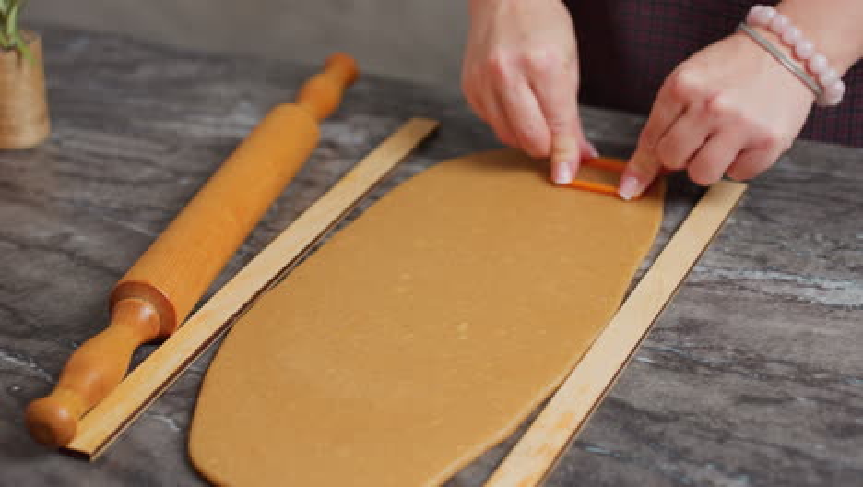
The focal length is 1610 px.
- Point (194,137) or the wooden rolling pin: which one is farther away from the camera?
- Farther: point (194,137)
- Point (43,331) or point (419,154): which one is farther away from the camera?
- Farther: point (419,154)
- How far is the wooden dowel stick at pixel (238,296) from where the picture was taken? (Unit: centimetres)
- I'd say 110.0 cm.
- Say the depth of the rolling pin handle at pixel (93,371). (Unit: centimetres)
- 98.0 cm from the camera.
